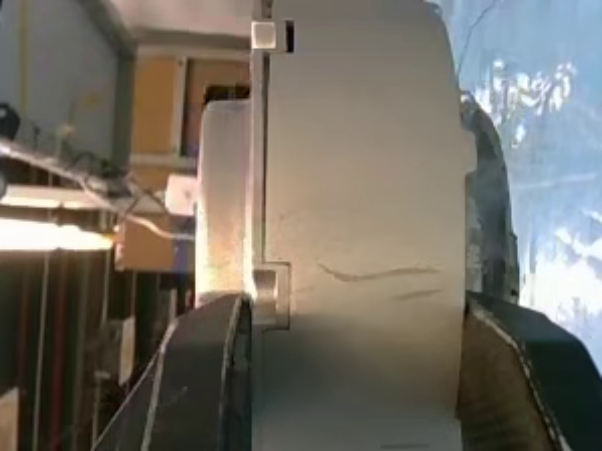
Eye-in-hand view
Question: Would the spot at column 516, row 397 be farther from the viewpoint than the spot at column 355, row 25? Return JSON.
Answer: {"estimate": false}

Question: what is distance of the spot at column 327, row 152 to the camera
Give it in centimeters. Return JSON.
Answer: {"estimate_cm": 9.4}

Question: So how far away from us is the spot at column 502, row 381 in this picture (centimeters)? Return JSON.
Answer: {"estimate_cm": 8.0}

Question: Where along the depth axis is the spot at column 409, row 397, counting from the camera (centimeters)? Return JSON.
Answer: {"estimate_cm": 9.5}

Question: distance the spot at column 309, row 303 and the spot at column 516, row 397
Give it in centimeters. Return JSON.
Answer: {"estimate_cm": 2.6}

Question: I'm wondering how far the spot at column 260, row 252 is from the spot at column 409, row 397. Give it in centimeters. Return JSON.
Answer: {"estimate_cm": 2.5}

